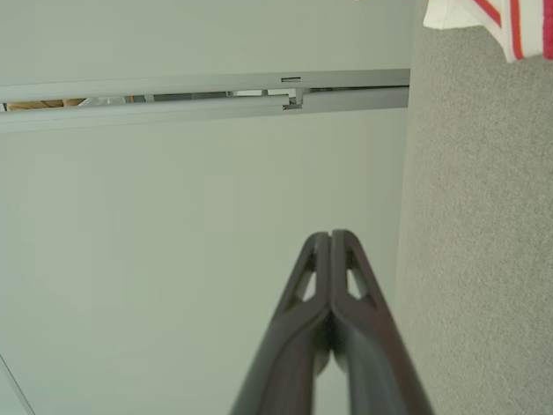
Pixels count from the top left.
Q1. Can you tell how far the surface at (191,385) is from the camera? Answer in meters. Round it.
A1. Its depth is about 1.15 m.

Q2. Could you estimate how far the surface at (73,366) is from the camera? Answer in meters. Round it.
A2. I'd estimate 1.11 m.

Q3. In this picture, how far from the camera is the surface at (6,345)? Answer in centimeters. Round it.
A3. The surface at (6,345) sits about 107 cm away.

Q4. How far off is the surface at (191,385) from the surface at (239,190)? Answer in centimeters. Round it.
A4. Around 58 cm.

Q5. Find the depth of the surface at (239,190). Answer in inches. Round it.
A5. Roughly 35 in from the viewpoint.

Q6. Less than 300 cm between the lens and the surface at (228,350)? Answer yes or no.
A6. Yes

